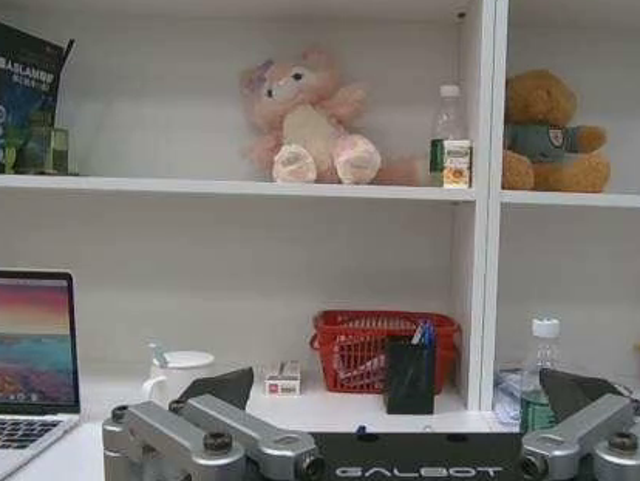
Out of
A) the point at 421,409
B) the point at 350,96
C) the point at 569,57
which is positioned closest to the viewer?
the point at 421,409

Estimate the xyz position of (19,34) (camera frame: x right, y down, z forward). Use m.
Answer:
(-0.511, -0.351, 1.077)

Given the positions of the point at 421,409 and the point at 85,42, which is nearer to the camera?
the point at 421,409

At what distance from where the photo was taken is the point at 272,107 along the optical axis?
1.079 metres

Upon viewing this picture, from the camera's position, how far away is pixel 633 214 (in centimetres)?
113.7

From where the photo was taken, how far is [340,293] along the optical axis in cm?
117.4

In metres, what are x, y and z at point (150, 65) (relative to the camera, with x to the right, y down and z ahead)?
(-0.316, -0.329, 1.173)

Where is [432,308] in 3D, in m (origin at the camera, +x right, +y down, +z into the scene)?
(0.217, 0.132, 1.164)

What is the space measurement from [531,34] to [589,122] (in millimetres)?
203

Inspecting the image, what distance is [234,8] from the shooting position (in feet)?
3.631

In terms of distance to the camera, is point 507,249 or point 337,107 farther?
point 507,249

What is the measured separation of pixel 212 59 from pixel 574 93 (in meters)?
0.692

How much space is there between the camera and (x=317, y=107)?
107.2cm

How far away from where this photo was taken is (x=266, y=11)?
1.116m

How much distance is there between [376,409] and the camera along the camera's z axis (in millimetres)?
940

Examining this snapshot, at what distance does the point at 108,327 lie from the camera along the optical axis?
1.207m

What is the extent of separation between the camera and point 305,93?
1.062 meters

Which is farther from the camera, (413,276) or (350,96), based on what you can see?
(413,276)

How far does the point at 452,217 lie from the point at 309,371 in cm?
39.9

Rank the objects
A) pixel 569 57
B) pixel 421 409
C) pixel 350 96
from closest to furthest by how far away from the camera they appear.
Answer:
pixel 421 409, pixel 350 96, pixel 569 57

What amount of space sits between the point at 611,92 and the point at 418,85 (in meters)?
0.374

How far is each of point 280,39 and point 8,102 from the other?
0.483 metres

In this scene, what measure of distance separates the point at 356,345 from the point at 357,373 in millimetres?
50
